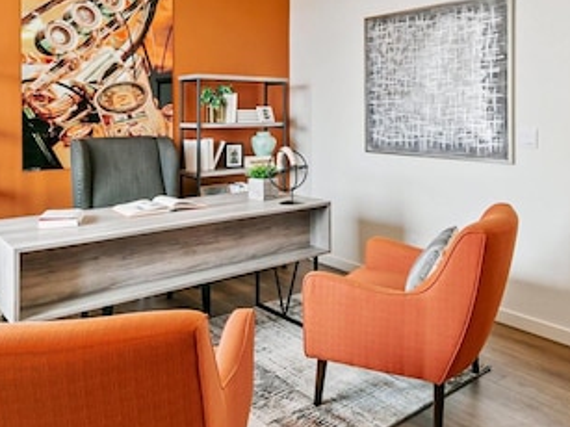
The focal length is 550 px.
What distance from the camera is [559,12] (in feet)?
8.76

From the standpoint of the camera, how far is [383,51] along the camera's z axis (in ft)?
12.3

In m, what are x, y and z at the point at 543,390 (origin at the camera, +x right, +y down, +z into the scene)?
(1.17, 0.80, 2.46)

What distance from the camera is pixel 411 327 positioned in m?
2.16

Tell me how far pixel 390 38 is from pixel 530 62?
112 cm

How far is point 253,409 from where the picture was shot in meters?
2.51

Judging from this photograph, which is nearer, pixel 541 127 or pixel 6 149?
pixel 541 127

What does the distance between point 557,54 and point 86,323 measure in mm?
2637

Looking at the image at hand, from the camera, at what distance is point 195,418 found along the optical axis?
1.23m

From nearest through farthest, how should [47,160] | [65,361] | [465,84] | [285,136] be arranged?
[65,361] → [465,84] → [47,160] → [285,136]

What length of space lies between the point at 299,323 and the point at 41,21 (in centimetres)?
251

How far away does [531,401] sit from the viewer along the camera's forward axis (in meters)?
2.38

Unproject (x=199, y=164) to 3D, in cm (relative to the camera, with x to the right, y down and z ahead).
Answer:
(-60, -38, 420)

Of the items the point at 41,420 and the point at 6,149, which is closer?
the point at 41,420

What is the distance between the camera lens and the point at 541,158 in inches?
114

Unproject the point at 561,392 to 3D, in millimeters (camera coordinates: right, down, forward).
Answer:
(1248, 800, 2433)

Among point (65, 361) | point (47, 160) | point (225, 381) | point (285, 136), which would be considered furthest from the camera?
point (285, 136)

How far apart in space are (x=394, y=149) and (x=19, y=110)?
243 centimetres

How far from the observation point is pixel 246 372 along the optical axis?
1734mm

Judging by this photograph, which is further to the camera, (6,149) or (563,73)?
(6,149)

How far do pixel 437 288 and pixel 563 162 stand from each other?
51.1 inches

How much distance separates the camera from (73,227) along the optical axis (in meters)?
2.80

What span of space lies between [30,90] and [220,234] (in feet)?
5.39
